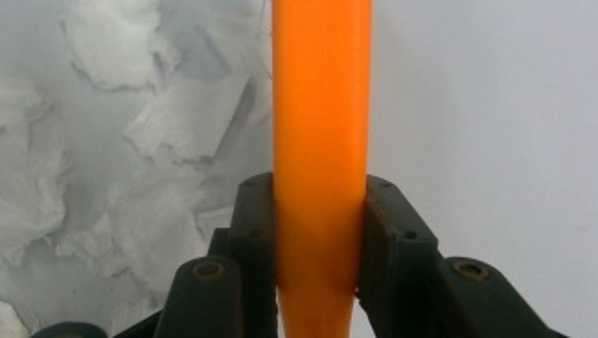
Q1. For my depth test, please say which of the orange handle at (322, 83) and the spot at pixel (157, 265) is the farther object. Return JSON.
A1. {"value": "spot at pixel (157, 265)"}

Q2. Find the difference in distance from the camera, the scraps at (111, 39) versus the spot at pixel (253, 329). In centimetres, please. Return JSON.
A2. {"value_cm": 11.3}

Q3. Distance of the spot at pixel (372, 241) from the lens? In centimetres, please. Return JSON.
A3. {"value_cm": 8.6}

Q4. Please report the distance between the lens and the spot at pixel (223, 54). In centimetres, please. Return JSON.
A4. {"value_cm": 20.1}

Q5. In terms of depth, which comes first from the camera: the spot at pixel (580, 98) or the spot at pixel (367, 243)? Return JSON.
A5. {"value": "spot at pixel (367, 243)"}

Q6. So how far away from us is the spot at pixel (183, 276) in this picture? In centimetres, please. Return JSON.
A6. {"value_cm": 6.8}

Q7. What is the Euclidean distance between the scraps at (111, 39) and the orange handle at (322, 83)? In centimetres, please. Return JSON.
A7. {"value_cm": 15.0}

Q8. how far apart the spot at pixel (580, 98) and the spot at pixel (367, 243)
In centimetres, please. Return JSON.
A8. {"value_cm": 21.1}

